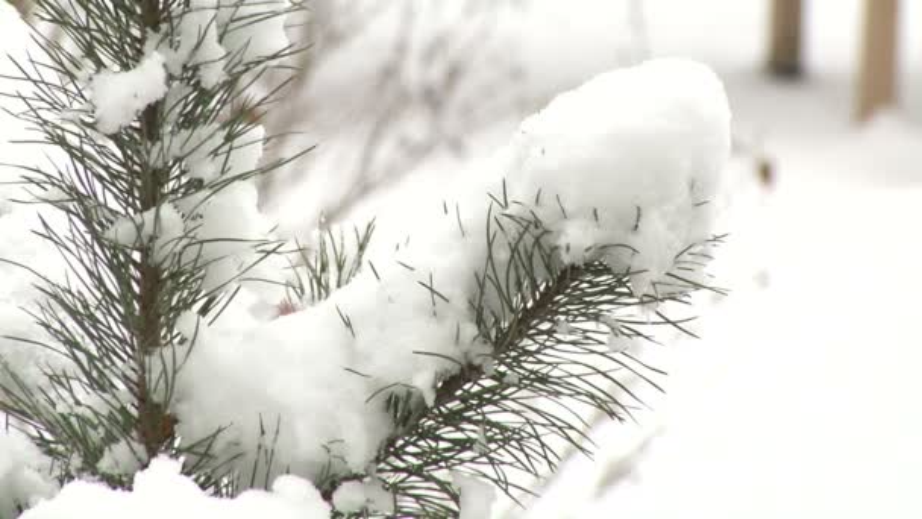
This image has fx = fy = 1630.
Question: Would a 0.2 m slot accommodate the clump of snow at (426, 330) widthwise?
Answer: yes

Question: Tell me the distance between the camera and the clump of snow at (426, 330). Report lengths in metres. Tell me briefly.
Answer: 0.724 m.

